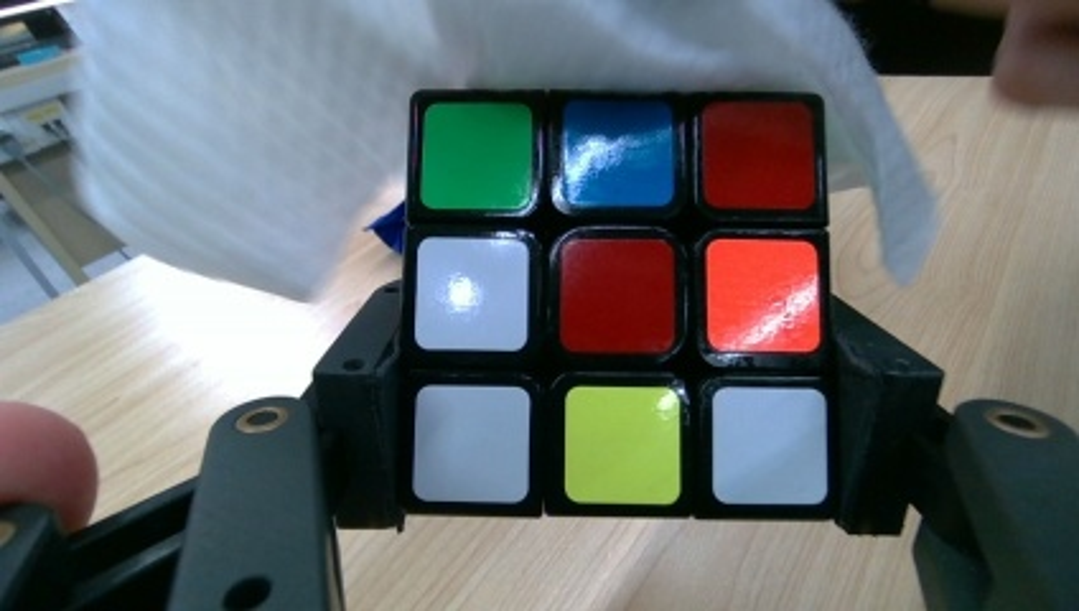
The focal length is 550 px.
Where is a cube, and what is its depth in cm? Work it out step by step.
Location: (619, 301)
Edges: (403, 302), (828, 305)
Span in the image = sqrt((828 - 403)^2 + (305 - 302)^2) = 425 px
True span: about 6.3 cm
Depth = focal length * true span / span in the image = 550 * 6.3 / 425 = 8.2 cm
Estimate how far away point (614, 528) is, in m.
0.175
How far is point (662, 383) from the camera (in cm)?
8.1
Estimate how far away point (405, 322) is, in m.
0.083
